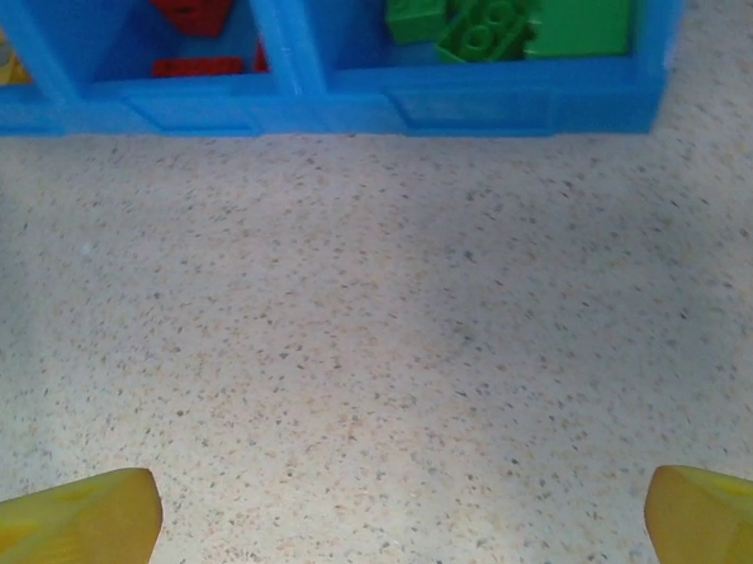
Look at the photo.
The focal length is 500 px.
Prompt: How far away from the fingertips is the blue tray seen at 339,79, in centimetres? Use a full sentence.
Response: The distance from the fingertips to the blue tray seen at 339,79 is 19.1 cm.

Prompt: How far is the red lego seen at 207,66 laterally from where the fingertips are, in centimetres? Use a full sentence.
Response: Relative to the jaws, the side-to-side position of the red lego seen at 207,66 is 11.4 cm to the left.

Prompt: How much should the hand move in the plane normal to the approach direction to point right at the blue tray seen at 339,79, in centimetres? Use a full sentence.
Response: In the gripper's own frame, pointing the fingers straight at the blue tray seen at 339,79 calls for a shift of 2.7 cm to the left and 6.7 cm up.

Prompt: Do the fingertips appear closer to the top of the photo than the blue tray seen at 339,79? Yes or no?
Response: No.

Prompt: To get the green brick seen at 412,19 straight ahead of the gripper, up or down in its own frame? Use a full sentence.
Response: For pointing at the green brick seen at 412,19, the required vertical shift in the tool frame is up.

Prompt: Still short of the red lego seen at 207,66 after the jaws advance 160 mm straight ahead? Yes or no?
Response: Yes.

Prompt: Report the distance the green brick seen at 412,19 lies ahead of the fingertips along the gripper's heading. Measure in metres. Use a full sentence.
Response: Moving straight along its axis, the tool tip reaches the level of the green brick seen at 412,19 after 0.233 m.

